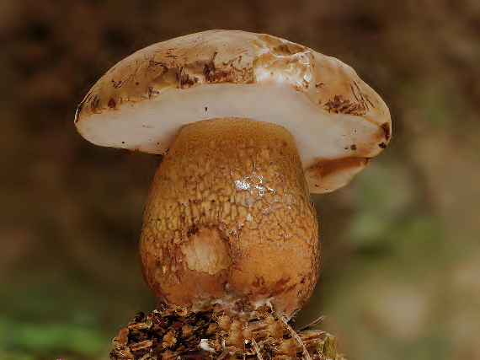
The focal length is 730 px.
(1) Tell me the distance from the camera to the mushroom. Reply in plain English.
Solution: The range from the camera to the mushroom is 7.4 in.
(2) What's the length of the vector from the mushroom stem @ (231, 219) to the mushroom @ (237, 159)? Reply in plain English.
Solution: The estimated distance from the mushroom @ (237, 159) to the mushroom stem @ (231, 219) is 0.6 in.
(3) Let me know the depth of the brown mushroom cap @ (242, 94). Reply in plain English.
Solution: The estimated depth of the brown mushroom cap @ (242, 94) from the camera is 7.1 in.
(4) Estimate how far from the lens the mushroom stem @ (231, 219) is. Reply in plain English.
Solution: The mushroom stem @ (231, 219) is at a depth of 7.2 in.
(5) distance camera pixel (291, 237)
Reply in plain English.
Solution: The camera is separated from pixel (291, 237) by 7.3 in.
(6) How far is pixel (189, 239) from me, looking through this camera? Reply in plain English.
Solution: In camera coordinates, pixel (189, 239) has a depth of 7.3 in.
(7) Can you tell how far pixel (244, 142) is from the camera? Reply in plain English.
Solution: As far as I can tell, pixel (244, 142) is 7.5 in from the camera.
